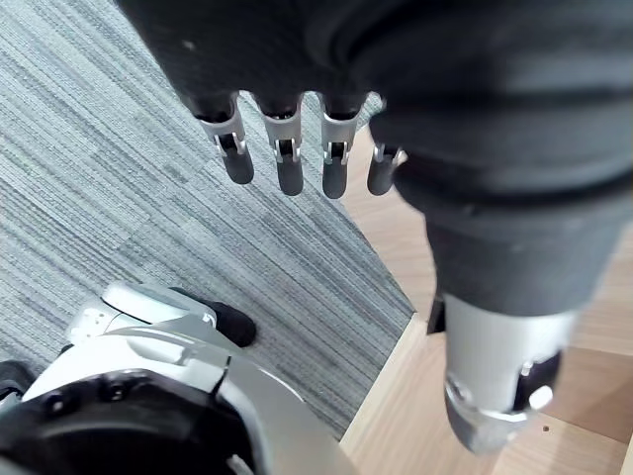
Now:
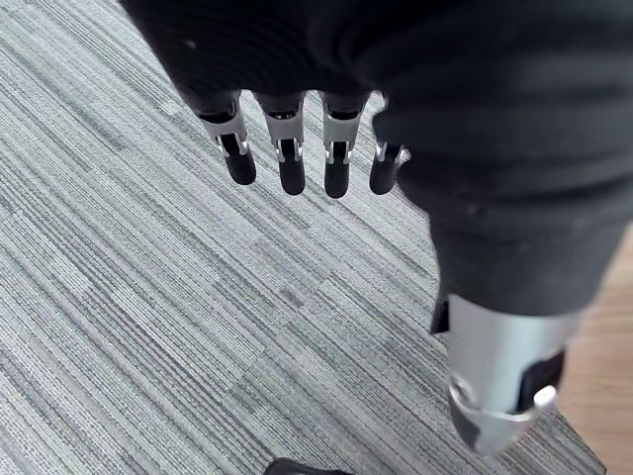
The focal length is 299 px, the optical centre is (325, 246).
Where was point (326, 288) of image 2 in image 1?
[211, 168]
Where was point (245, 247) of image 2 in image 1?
[124, 121]
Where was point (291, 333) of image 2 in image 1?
[175, 205]
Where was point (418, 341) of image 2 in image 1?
[292, 217]
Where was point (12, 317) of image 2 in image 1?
out of view
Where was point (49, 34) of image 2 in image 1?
out of view
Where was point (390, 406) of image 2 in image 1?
[263, 263]
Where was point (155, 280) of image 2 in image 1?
[27, 147]
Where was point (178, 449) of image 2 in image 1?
[72, 292]
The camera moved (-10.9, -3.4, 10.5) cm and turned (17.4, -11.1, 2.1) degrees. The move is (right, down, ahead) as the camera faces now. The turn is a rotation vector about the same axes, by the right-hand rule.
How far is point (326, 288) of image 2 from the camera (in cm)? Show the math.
In image 1: (211, 168)
Lens distortion: small
Without the rotation = (211, 168) rotated by (-17.4, 11.1, -2.1) degrees = (275, 265)
Shift in x = 275 - 326 = -51 px
Pixels from centre = 275 - 325 = -50 px
Depth = (focal length * move right - pixels from centre * move ahead) / shift = (299 * (-10.9) - (-50) * 10.5) / (-51) = (-3259.1 - (-525)) / (-51) = -2734.1 / (-51) = 53.6 cm
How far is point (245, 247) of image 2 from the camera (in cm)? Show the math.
In image 1: (124, 121)
Lens distortion: small
Without the rotation = (124, 121) rotated by (-17.4, 11.1, -2.1) degrees = (207, 230)
Shift in x = 207 - 245 = -38 px
Pixels from centre = 207 - 325 = -118 px
Depth = (focal length * move right - pixels from centre * move ahead) / shift = (299 * (-10.9) - (-118) * 10.5) / (-38) = (-3259.1 - (-1239)) / (-38) = -2020.1 / (-38) = 53.2 cm
